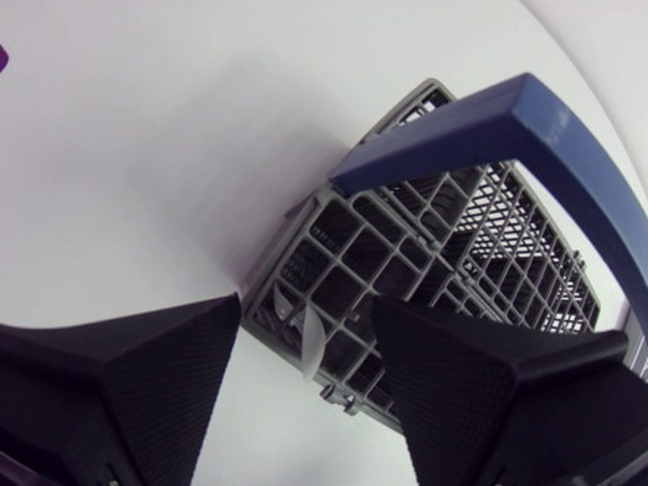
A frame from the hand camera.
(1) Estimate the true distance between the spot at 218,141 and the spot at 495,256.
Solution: Approximately 20.2 cm
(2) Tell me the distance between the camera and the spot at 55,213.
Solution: Approximately 19.4 cm
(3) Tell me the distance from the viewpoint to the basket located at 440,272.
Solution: Approximately 14.3 cm
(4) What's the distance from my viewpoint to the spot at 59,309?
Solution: Approximately 19.3 cm
